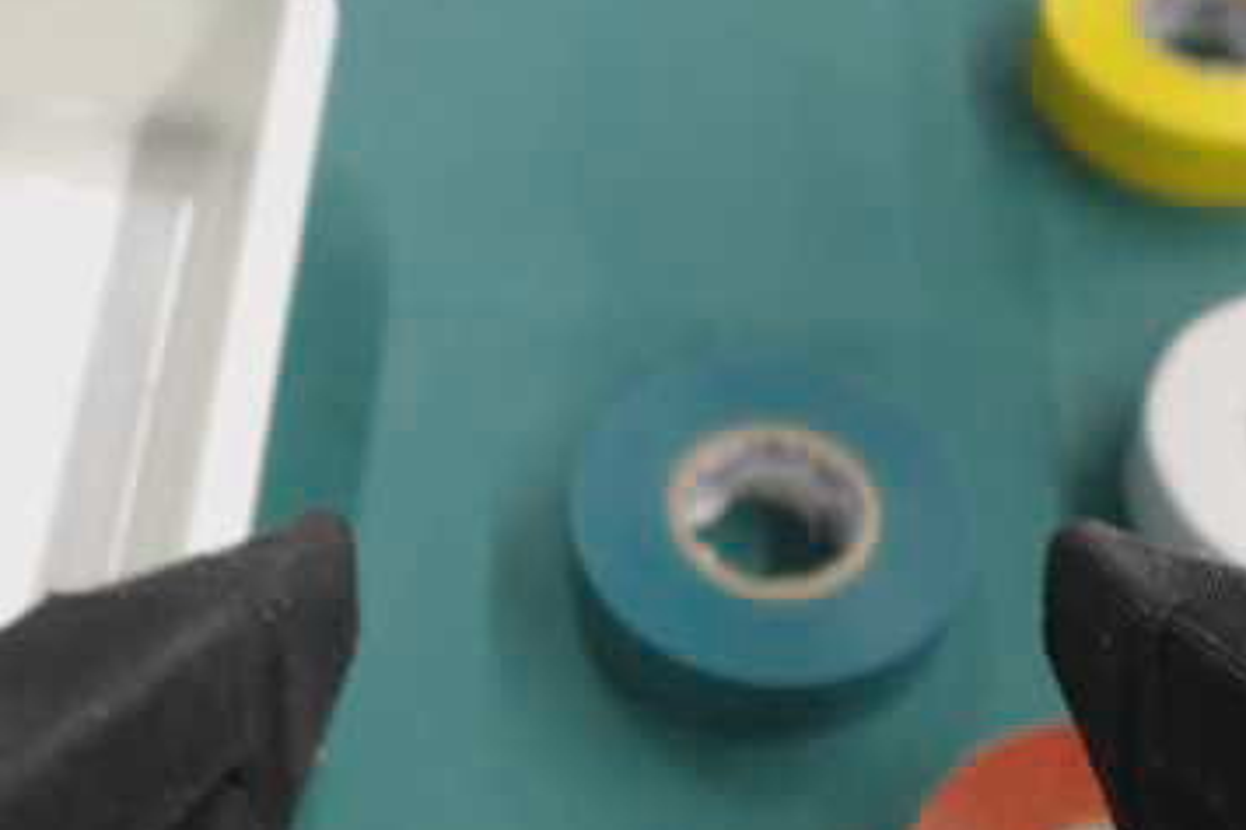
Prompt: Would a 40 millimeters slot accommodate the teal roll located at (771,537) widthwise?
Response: No

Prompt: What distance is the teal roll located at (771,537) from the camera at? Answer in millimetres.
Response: Approx. 399 millimeters

